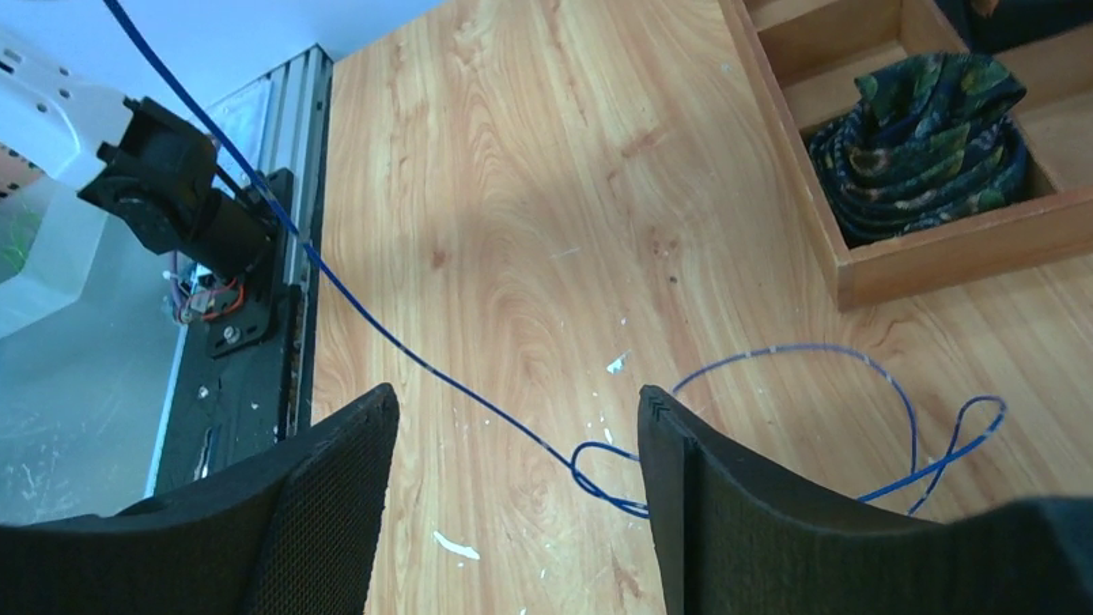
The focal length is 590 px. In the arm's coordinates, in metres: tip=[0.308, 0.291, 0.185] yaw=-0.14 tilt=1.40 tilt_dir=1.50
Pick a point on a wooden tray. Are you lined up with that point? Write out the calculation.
Wooden tray: pixel (809, 41)
Going straight down, the gripper lands at: (660, 527)
Offset right in the picture ≈ 0.126 m
Offset up in the picture ≈ 0.271 m
Picture right, in the arm's axes = (cos(yaw), sin(yaw)) = (cos(-0.14), sin(-0.14)) = (0.990, -0.140)
Picture up, in the arm's axes = (-sin(yaw), cos(yaw)) = (0.140, 0.990)
Move = offset right × picture right + offset up × picture up = 0.126 × (0.990, -0.140) + 0.271 × (0.140, 0.990) = (0.163, 0.251) m
Goal = tip + move = (0.308, 0.291) + (0.163, 0.251) = (0.471, 0.542) m
Length of the move = √(0.163² + 0.251²) = 0.299 m
Lined up (within 0.02 m)? 0.299 ≥ 0.02, so no
